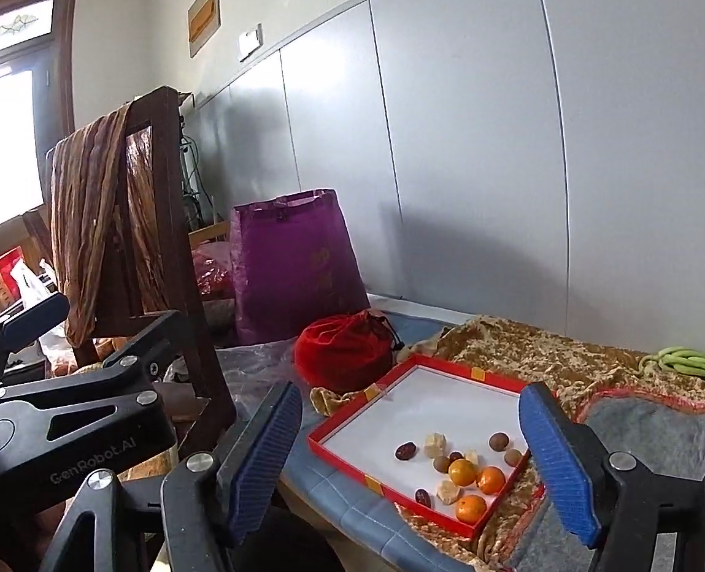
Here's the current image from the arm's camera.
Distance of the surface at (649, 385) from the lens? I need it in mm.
Approximately 450 millimeters.
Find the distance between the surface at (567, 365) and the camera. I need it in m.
0.552 meters from the camera.
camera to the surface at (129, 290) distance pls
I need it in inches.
21.9 inches from the camera.
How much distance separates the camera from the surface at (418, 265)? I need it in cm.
Close to 86.8 centimeters.
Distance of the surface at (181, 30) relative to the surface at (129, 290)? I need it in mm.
Best guess: 1722 millimeters.
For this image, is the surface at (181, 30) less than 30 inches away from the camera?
Nope.
